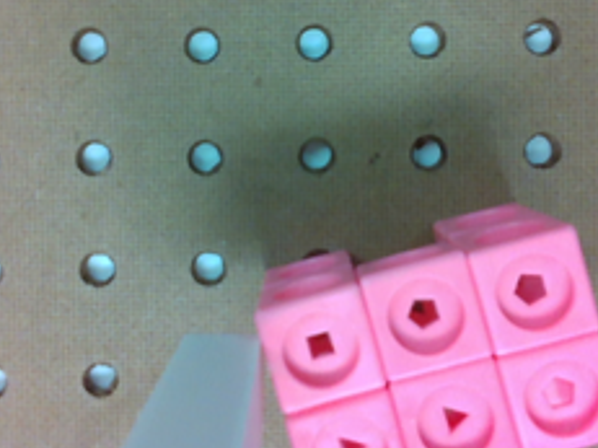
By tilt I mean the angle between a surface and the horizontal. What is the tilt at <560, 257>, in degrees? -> 7
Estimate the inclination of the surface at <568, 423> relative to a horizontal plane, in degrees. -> 18
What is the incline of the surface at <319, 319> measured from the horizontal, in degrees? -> 4
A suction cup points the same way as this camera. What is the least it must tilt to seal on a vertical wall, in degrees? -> 82
